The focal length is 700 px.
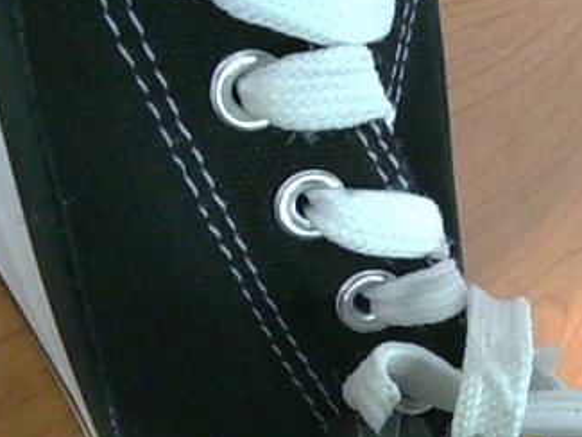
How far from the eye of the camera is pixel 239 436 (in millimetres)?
93

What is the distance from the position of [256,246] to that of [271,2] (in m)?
0.030

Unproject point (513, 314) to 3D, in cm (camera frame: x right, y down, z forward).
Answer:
(2.9, 1.3, 8.9)

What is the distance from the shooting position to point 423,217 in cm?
9.5

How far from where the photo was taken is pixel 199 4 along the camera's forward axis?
0.260 ft

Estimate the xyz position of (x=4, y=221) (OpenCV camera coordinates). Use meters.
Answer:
(-0.032, 0.000, 0.083)

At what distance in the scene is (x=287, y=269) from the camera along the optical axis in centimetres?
9.3

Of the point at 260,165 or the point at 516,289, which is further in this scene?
the point at 516,289

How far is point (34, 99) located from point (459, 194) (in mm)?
127

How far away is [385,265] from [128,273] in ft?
0.111

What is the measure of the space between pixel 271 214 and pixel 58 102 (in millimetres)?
28

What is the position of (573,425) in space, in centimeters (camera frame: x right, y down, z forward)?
(3.9, 2.9, 9.3)

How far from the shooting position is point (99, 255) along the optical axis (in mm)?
82

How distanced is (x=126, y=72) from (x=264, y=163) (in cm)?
2.0

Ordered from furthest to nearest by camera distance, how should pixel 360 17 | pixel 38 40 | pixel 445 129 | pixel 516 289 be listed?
1. pixel 516 289
2. pixel 445 129
3. pixel 360 17
4. pixel 38 40

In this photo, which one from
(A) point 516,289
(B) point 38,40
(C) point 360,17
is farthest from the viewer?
(A) point 516,289

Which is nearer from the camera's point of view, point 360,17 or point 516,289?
point 360,17

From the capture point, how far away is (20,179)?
7.9cm

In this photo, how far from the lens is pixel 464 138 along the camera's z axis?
0.183 m

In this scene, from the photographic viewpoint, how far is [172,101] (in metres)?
0.081

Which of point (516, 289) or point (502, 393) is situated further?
point (516, 289)

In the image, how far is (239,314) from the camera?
9.1 cm
